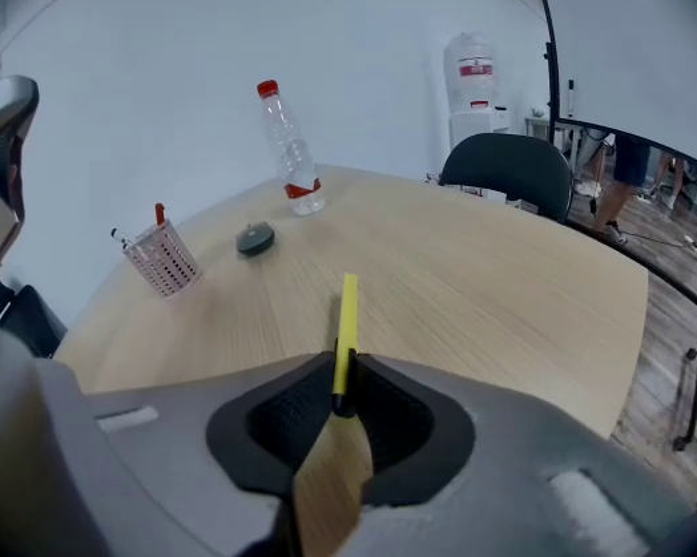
* **depth to pixel <176, 351> (meters):** 0.17
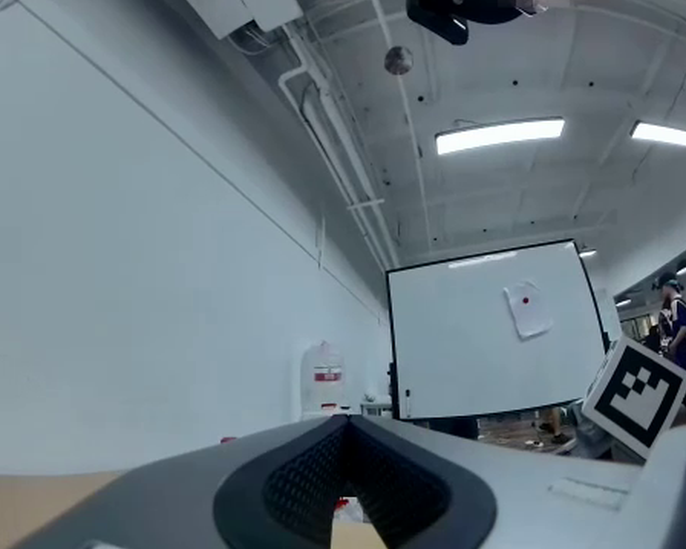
* **depth to pixel <236, 274> (meters):** 1.10
